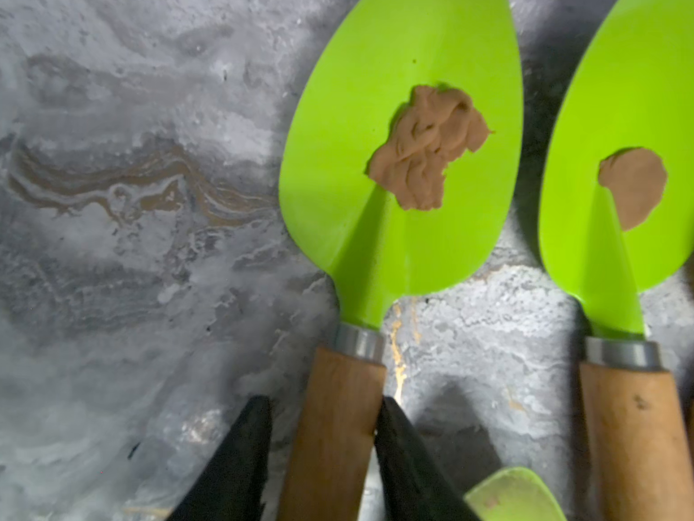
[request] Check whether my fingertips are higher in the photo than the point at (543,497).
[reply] yes
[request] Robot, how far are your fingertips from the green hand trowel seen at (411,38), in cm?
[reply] 11.0
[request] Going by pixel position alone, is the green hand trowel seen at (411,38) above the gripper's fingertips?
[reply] yes
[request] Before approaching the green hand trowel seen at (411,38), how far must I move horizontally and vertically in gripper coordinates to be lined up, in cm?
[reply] right: 2.5 / up: 9.9
